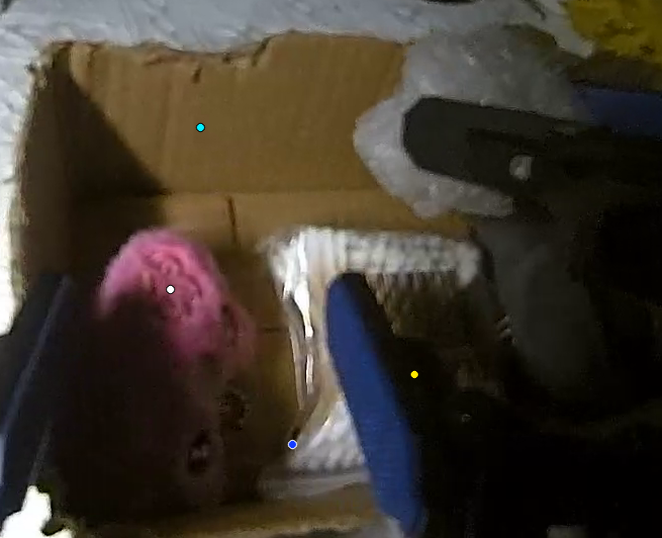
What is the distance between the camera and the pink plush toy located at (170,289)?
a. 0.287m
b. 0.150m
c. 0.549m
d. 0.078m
b
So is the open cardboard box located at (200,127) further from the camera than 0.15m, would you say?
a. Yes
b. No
a
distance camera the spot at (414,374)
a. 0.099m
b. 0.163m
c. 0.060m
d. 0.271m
a
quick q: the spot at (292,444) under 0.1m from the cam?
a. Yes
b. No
b
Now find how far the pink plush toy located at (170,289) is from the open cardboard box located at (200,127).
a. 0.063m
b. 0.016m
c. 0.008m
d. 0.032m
a
